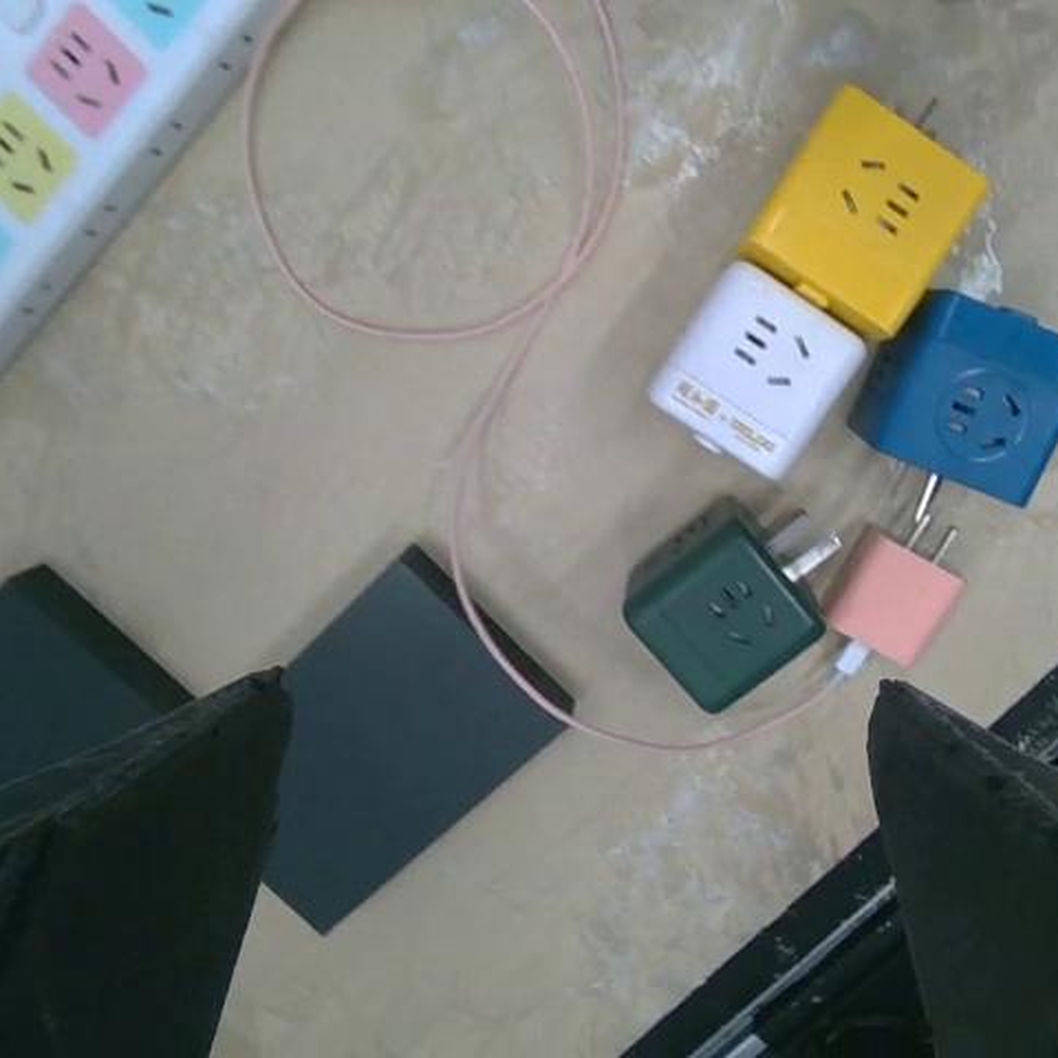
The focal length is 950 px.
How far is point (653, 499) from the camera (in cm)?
39.6
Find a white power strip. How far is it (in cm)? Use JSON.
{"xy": [47, 109], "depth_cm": 34.0}
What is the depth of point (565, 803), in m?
0.43
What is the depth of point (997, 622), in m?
0.40
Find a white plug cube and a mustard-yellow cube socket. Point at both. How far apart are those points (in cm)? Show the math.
White plug cube: at (761, 369), depth ≈ 32.1 cm
Mustard-yellow cube socket: at (878, 197), depth ≈ 30.3 cm
Offset in the image plane ≈ 6.3 cm
Depth offset = 32.1 − 30.3 = 1.8 cm
Total distance = √(offset in the image plane² + depth offset²) = √(6.3² + 1.8²) = 6.6 cm
